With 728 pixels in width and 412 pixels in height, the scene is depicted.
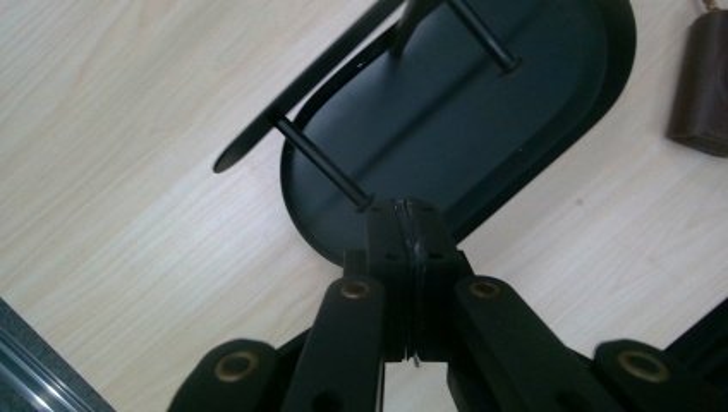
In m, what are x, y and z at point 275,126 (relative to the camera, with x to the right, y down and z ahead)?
(-0.028, -0.025, 0.116)

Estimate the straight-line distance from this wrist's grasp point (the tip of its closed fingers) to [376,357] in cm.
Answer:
6.0

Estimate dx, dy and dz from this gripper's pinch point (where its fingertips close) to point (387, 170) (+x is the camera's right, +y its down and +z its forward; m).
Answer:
(0.009, -0.036, 0.186)

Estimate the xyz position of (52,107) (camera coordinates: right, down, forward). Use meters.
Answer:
(-0.242, -0.077, 0.287)

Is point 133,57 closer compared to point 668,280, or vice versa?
point 133,57

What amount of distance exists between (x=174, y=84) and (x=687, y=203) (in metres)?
0.43

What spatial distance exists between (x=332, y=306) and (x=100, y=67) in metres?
0.32

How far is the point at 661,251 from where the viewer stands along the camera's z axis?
315mm

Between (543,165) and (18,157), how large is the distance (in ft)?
1.36

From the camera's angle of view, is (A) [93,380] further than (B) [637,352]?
Yes

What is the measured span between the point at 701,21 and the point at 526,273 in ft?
0.78

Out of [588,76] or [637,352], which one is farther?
[588,76]

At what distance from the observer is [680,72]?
0.996ft

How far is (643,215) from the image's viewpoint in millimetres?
312

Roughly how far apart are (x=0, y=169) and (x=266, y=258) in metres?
0.22

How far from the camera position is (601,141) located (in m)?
0.31

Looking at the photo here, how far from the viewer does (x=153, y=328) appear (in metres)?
0.30

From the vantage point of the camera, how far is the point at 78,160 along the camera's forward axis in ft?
0.95

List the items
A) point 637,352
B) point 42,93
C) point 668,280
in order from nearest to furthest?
point 637,352 < point 42,93 < point 668,280

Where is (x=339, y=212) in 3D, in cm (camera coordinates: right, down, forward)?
(-2.0, 0.5, 30.0)

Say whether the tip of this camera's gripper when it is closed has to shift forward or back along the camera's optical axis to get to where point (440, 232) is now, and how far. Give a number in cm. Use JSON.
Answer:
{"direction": "back", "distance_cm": 2.3}

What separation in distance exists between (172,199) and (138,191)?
0.091 feet

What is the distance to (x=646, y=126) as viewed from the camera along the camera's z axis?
1.005ft

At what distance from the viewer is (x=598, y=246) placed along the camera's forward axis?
0.31 metres

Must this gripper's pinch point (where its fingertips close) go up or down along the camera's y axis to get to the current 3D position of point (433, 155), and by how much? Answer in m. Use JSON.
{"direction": "up", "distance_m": 0.048}

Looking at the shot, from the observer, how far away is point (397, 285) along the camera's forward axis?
3.21 inches

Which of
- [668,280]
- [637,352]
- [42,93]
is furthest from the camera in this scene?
[668,280]
